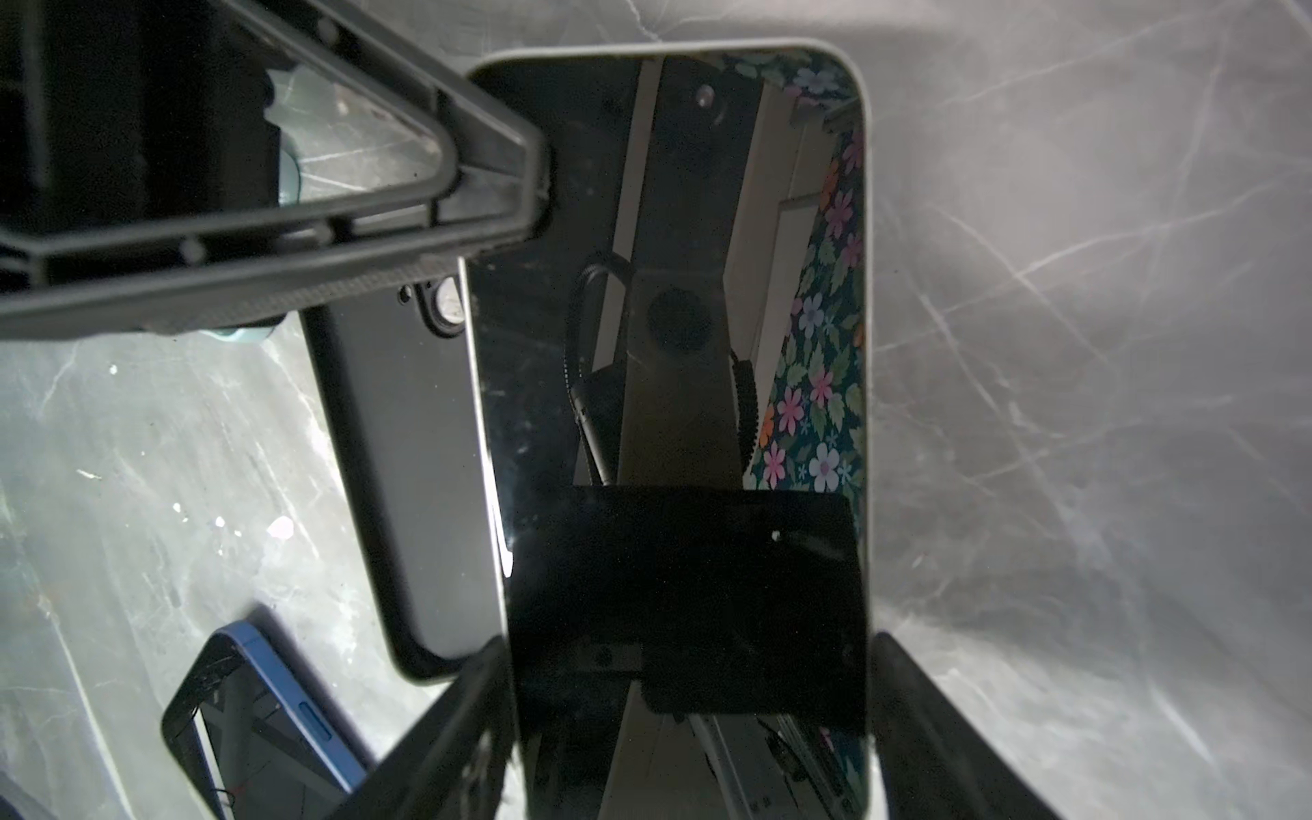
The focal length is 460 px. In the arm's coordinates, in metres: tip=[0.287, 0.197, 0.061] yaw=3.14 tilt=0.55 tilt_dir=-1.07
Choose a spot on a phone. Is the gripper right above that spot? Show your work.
Phone: pixel (257, 747)
Where the gripper would land: (678, 657)
Error right in the image ≈ -0.189 m
Error up in the image ≈ -0.079 m
Image right, in the arm's axes = (cos(yaw), sin(yaw)) = (cos(3.14), sin(3.14)) = (-1.000, 0.002)
Image up, in the arm's axes = (-sin(yaw), cos(yaw)) = (-0.002, -1.000)
Move = error right · image right + error up · image up = -0.189 · (-1.000, 0.002) + (-0.079) · (-0.002, -1.000) = (0.189, 0.079) m
New position = tip + move = (0.287, 0.197) + (0.189, 0.079) = (0.476, 0.276) m
Distance to move = √(0.189² + 0.079²) = 0.205 m
Lined up (within 0.02 m)? 0.205 ≥ 0.02, so no
